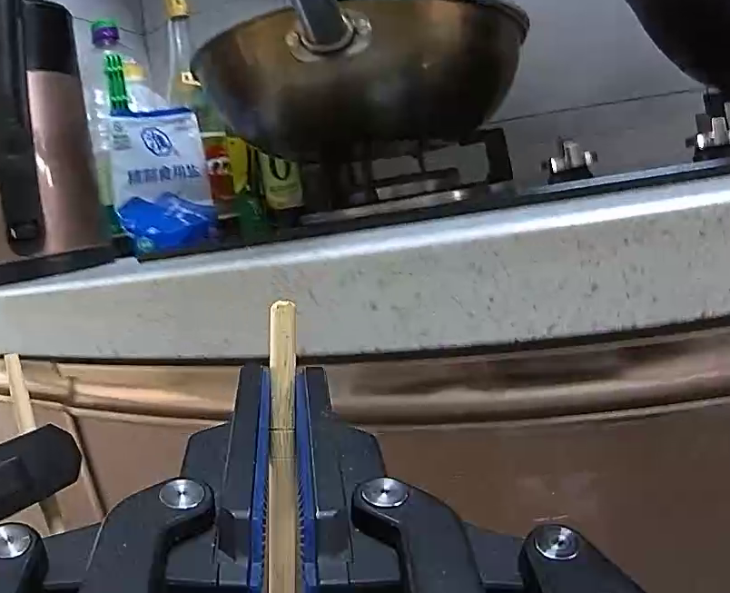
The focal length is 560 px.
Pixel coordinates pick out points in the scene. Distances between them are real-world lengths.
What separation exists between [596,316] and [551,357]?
0.084 ft

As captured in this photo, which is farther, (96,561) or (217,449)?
(217,449)

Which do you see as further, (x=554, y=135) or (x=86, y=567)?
(x=554, y=135)

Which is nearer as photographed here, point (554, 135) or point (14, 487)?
point (14, 487)

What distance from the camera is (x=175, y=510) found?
7.4 cm

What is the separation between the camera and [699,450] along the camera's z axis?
202 mm

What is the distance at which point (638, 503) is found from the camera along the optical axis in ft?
0.71

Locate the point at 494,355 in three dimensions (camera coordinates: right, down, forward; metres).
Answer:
(0.053, 0.024, 0.223)

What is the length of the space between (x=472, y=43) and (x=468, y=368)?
300mm

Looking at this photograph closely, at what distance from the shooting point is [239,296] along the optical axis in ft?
0.82

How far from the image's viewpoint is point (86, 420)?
0.32 metres

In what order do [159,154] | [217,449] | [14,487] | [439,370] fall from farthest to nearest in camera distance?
[159,154] > [439,370] > [14,487] > [217,449]

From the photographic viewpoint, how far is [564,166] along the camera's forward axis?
335 millimetres

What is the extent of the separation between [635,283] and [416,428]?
0.362ft

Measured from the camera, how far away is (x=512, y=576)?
0.236 feet

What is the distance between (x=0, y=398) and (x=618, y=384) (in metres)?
0.41

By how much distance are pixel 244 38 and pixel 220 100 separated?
93mm

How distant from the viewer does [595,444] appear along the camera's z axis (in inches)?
8.56

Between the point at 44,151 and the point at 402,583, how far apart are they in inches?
17.61

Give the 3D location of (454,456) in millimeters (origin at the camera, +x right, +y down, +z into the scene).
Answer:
(41, 71, 239)

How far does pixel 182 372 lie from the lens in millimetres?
278

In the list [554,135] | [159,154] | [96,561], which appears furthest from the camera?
[554,135]

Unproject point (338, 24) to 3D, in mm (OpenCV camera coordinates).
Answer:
(-14, -183, 349)
